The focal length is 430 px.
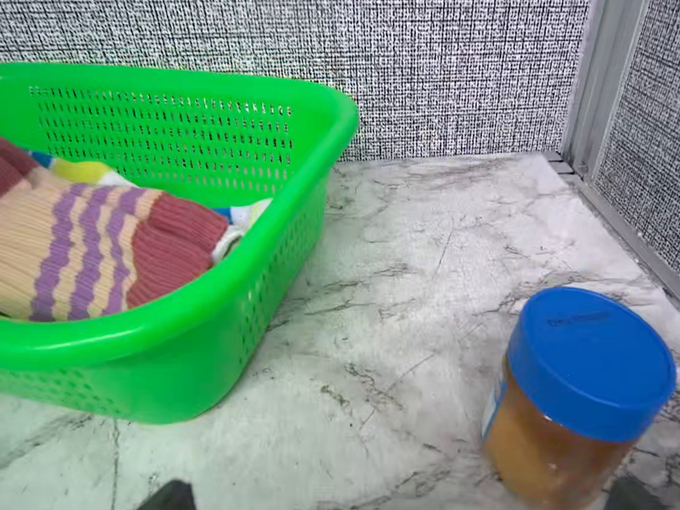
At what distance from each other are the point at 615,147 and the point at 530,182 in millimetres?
99

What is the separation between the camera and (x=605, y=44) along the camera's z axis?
1.289 feet

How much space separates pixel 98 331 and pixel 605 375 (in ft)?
0.553

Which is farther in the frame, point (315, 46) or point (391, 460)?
point (315, 46)

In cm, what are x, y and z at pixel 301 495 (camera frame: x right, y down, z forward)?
(-1.6, 10.1, 19.4)

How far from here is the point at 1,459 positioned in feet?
0.747

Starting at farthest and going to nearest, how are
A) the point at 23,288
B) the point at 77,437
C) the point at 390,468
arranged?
the point at 23,288 > the point at 77,437 > the point at 390,468

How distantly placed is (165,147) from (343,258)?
181mm

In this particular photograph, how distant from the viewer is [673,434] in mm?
189

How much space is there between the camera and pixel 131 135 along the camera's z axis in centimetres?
38.9

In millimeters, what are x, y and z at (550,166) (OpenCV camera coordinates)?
(223, -87, 423)

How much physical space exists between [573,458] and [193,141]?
0.342 meters

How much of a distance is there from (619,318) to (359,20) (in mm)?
345

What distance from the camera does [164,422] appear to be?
8.72 inches

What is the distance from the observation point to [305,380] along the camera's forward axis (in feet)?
0.786

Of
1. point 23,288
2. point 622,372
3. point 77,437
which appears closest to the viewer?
point 622,372

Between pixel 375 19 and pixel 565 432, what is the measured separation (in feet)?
1.215

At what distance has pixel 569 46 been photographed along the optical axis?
1.310 ft

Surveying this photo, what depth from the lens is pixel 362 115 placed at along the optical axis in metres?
0.442

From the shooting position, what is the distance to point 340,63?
418 mm

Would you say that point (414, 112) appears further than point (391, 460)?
Yes

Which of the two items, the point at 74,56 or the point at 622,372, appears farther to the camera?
the point at 74,56

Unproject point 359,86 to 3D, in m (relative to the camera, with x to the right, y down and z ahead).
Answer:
(0.022, -0.155, 0.428)
